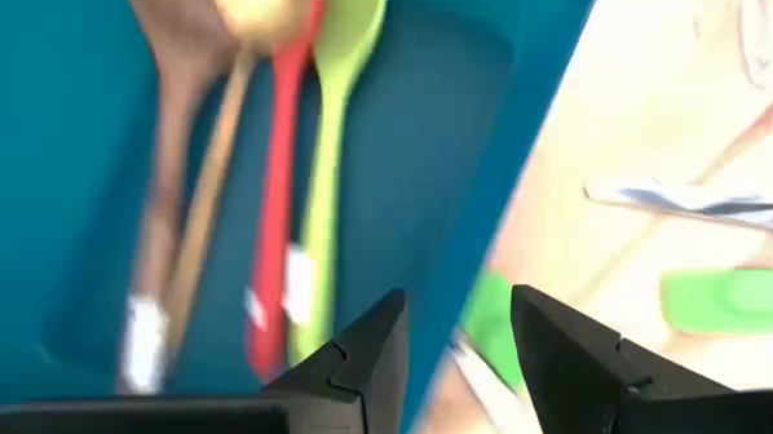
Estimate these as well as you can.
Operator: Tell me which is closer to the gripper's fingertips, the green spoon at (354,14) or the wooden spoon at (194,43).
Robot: green spoon
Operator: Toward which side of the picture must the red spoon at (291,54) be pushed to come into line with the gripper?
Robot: right
